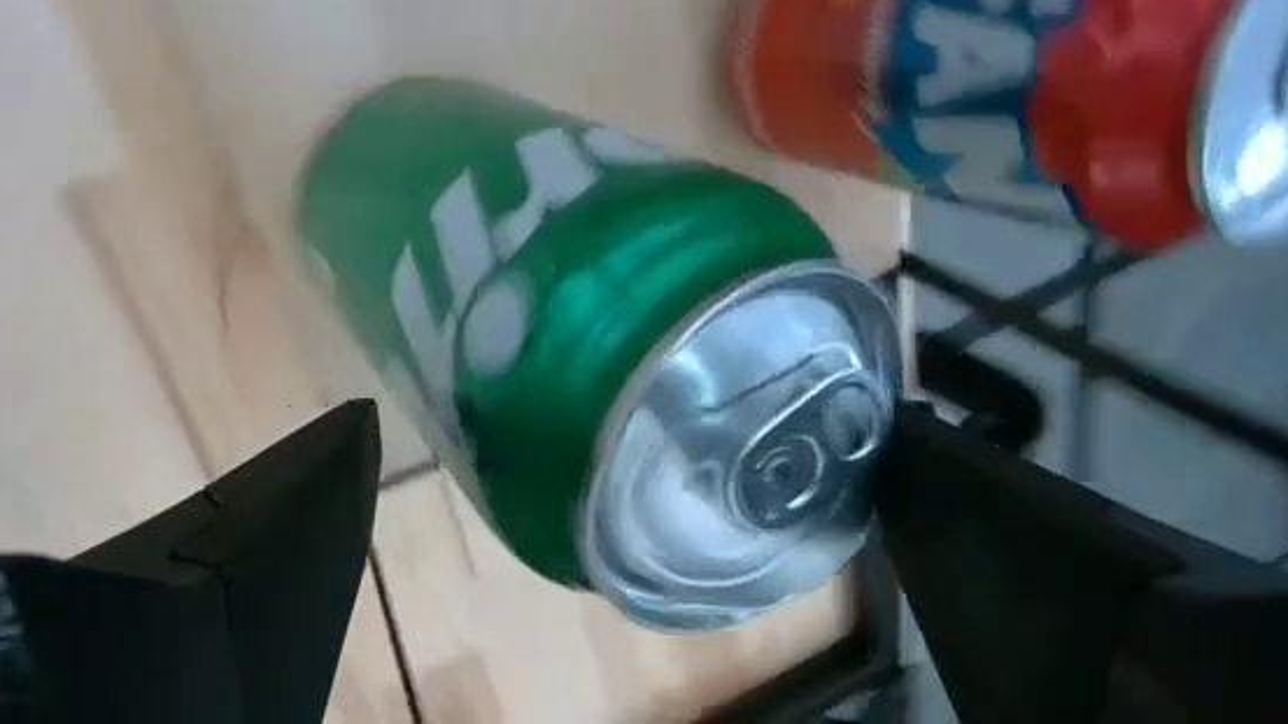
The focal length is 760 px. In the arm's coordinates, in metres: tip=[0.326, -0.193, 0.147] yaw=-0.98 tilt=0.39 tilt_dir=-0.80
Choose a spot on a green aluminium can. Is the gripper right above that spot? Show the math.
Green aluminium can: at (553, 389)
Going straight down, the gripper lands at: (629, 436)
Gap right in the image ≈ -0.017 m
Gap up in the image ≈ 0.016 m
Image right, in the arm's axes = (cos(yaw), sin(yaw)) = (cos(-0.98), sin(-0.98)) = (0.557, -0.830)
Image up, in the arm's axes = (-sin(yaw), cos(yaw)) = (0.830, 0.557)
Move = gap right * image right + gap up * image up = -0.017 * (0.557, -0.830) + 0.016 * (0.830, 0.557) = (0.004, 0.023) m
Target = tip + move = (0.326, -0.193) + (0.004, 0.023) = (0.330, -0.170) m
Distance to move = sqrt(0.004^2 + 0.023^2) = 0.023 m
Lined up (within 0.02 m)? 0.023 >= 0.02, so no
